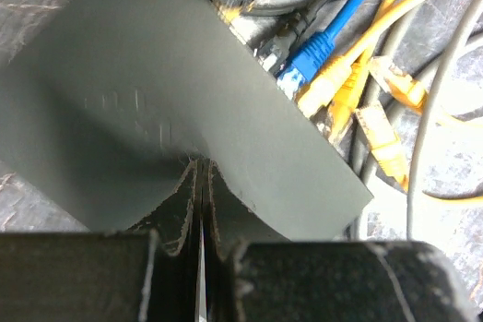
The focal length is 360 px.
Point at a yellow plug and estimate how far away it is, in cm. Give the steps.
Pixel: (387, 149)
Edges: (372, 153), (399, 142)
Apparent size = √((399 − 372)² + (153 − 142)²) = 29 px
Real size ≈ 1.3 cm
Depth = focal length × real size ÷ apparent size = 360 × 1.3 ÷ 29 = 16.1 cm
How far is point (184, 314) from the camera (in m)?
0.06
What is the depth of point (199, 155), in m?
0.15
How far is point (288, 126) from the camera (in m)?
0.16
